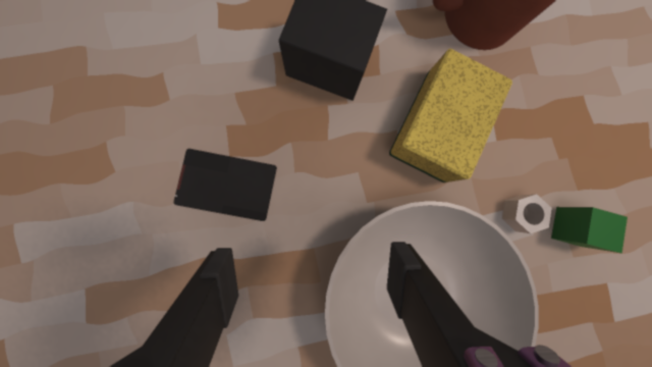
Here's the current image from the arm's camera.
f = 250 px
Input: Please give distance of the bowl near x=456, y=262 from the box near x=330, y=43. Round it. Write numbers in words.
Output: Nine inches.
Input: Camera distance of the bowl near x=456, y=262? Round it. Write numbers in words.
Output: Nine inches.
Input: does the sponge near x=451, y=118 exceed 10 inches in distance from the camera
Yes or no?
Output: No.
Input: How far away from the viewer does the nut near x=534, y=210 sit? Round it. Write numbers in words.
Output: Nine inches.
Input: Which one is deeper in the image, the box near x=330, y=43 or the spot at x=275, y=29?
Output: The spot at x=275, y=29.
